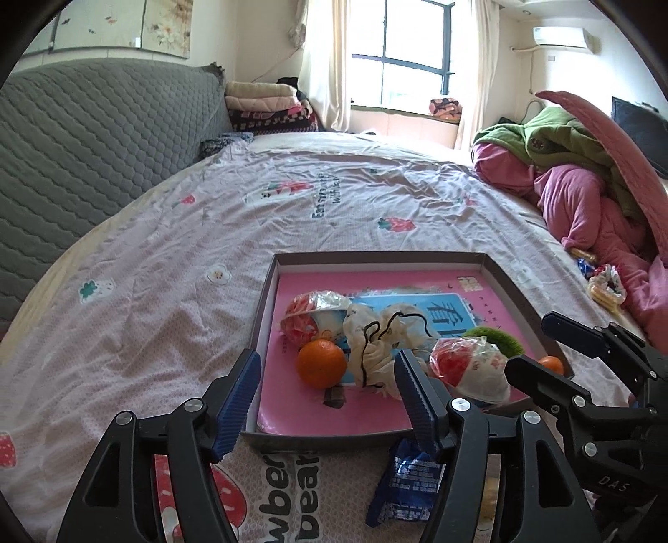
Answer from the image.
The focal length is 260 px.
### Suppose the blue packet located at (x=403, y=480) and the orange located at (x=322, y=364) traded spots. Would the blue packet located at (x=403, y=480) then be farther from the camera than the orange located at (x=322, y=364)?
yes

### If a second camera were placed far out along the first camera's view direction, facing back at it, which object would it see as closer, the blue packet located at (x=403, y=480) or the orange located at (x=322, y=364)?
the orange

